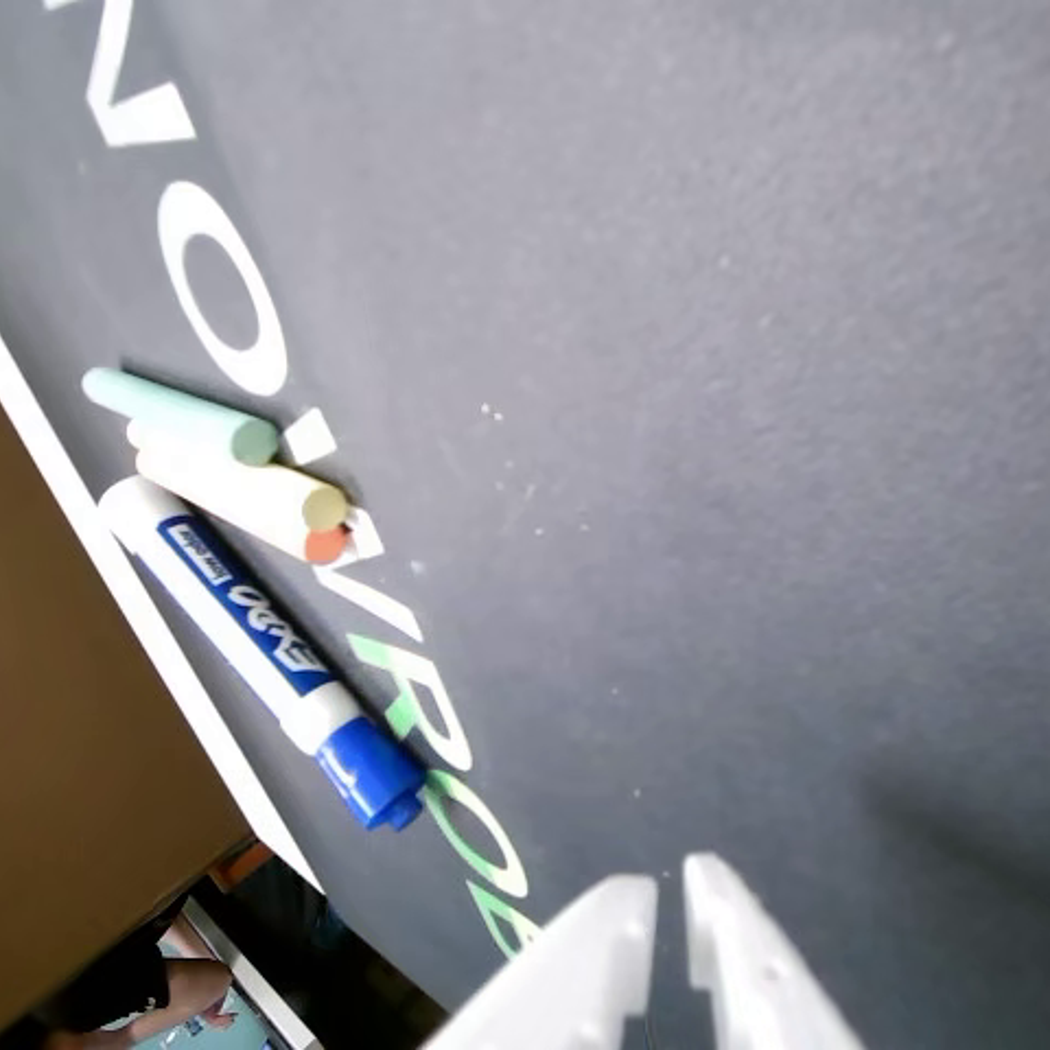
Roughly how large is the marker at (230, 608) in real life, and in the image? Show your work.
True size ≈ 12.0 cm
Endpoints: (122, 481), (411, 818)
Size in pixels = √((411 − 122)² + (818 − 481)²) = 444 px
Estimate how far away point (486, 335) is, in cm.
9.8
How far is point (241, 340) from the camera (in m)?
0.14
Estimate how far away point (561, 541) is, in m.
0.11
